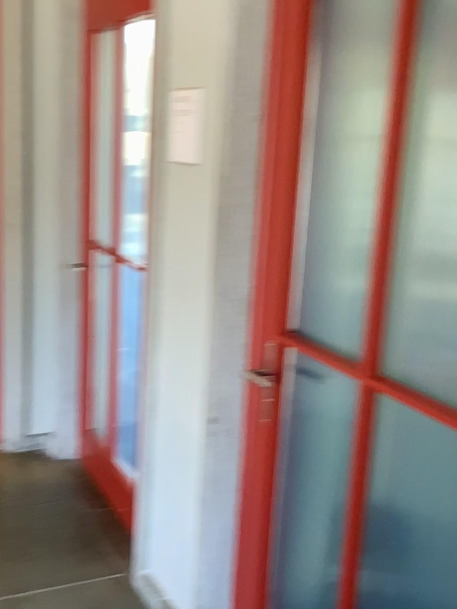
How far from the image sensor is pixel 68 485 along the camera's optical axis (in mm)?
3627

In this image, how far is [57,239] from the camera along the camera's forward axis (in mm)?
3913

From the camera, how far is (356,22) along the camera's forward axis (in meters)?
2.08

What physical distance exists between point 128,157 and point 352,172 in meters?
1.60

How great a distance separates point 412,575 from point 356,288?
2.68 feet

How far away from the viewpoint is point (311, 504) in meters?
2.38

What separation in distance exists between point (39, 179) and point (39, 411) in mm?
1173

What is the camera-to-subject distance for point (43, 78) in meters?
3.75

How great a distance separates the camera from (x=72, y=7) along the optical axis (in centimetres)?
363

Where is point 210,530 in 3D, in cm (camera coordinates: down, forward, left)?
(66, 230, 5)

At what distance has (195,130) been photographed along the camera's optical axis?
2364 millimetres

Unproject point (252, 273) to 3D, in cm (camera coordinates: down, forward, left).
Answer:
(-8, 209, -6)

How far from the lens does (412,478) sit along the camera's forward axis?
1.60 meters

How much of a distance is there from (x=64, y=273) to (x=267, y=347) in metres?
2.09

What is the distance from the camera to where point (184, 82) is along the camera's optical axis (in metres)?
2.41

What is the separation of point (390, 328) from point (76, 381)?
2.41 meters

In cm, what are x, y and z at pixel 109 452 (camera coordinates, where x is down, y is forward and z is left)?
(66, 358, 53)

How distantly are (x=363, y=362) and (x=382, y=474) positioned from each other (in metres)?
0.25
